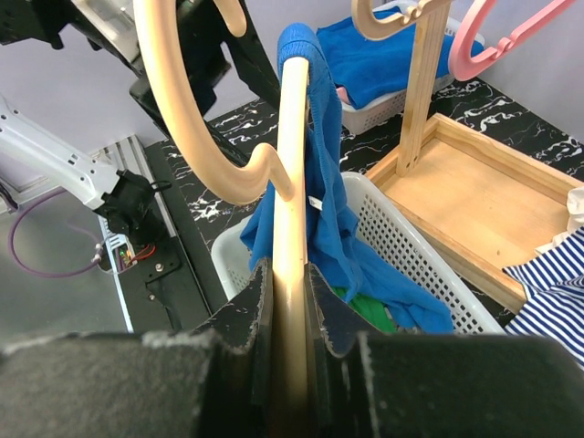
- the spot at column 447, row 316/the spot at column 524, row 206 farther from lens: The spot at column 524, row 206
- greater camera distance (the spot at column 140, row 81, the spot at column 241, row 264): The spot at column 241, row 264
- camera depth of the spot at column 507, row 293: 49.7 centimetres
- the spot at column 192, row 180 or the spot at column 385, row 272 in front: The spot at column 385, row 272
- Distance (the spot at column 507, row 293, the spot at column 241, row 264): 38.4 centimetres
